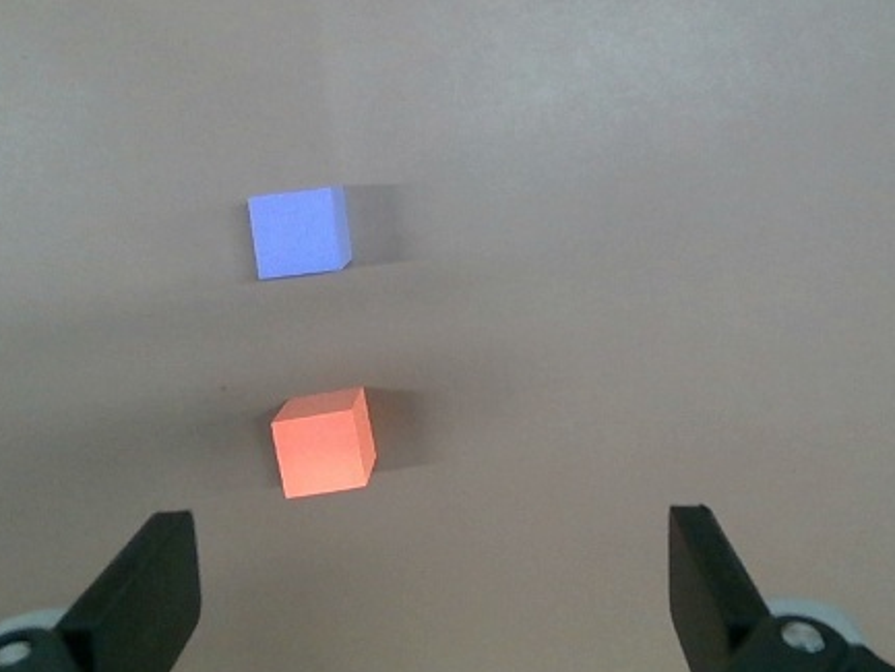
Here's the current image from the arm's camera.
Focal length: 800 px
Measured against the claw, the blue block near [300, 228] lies left.
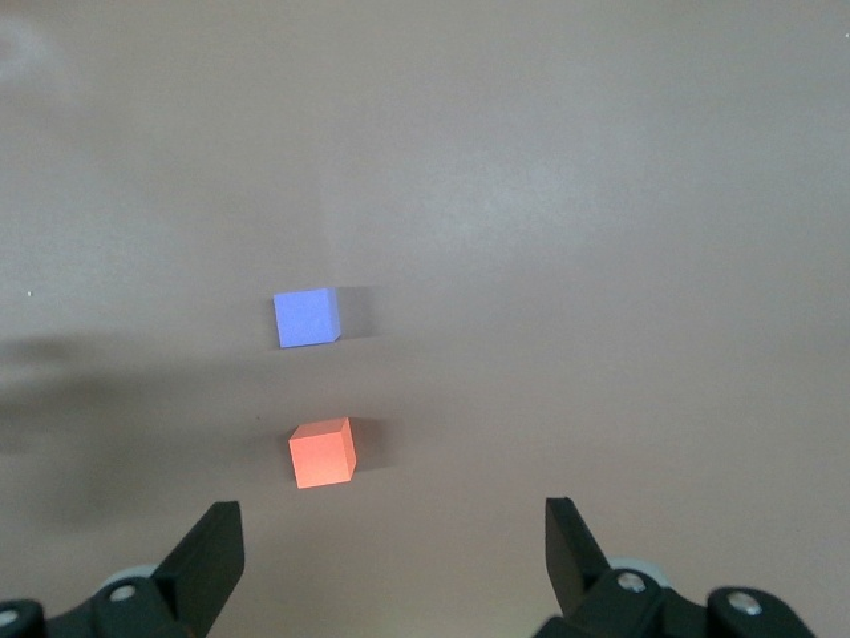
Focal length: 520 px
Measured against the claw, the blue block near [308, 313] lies left.
